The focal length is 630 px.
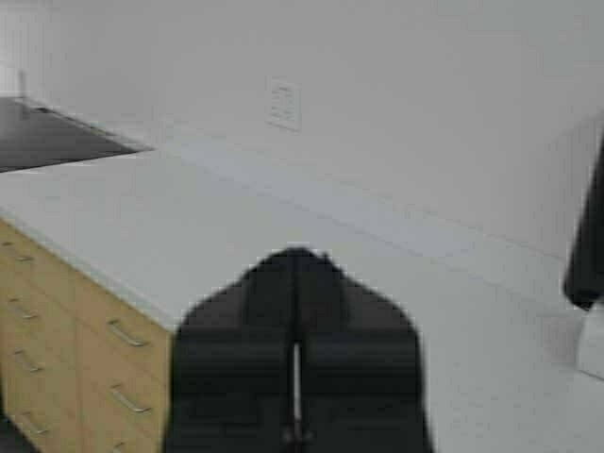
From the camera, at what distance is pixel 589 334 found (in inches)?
35.39

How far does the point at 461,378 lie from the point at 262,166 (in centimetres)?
82.8

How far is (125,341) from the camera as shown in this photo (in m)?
1.145

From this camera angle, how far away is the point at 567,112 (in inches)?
40.29

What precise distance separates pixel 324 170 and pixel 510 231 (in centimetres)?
46.0

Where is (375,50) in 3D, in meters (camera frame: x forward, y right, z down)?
(1.252, 0.143, -0.390)

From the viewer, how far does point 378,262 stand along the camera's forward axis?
1.240 metres

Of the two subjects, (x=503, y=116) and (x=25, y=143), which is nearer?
(x=503, y=116)

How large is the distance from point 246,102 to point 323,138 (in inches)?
9.85

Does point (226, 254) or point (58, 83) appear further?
point (58, 83)

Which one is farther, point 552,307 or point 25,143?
point 25,143

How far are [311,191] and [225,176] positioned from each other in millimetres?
299

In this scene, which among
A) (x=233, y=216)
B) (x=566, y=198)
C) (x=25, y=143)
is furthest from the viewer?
(x=25, y=143)

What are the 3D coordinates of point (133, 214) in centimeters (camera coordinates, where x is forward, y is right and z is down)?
(136.1, -37.2, -6.5)

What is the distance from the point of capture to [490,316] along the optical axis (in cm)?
107.9

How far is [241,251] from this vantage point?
4.063ft

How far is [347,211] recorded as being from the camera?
1409mm

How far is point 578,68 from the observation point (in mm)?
996

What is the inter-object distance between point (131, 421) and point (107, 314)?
223mm

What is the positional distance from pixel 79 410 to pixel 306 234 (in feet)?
2.073

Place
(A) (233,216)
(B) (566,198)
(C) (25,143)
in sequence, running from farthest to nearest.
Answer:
1. (C) (25,143)
2. (A) (233,216)
3. (B) (566,198)

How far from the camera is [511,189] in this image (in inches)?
44.09

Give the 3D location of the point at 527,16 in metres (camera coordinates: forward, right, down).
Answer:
(1.031, 0.369, -0.377)
